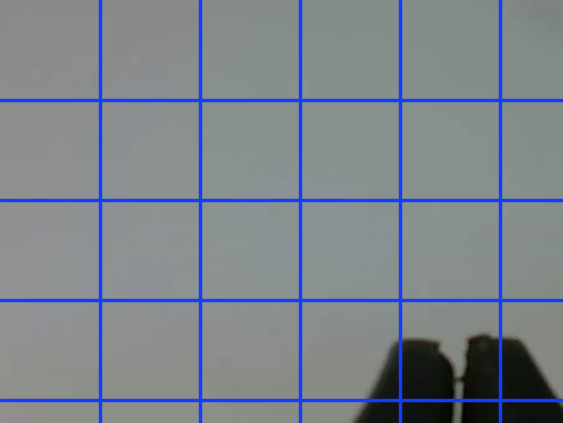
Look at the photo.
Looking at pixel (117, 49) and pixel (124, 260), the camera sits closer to pixel (124, 260).
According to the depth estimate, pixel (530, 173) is 33.0 cm from the camera.
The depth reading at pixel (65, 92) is 39.8 cm.
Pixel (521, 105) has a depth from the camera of 35.3 cm.
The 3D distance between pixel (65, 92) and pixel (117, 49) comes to 2.6 cm.
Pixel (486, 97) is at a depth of 35.8 cm.
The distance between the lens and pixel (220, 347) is 30.6 cm.
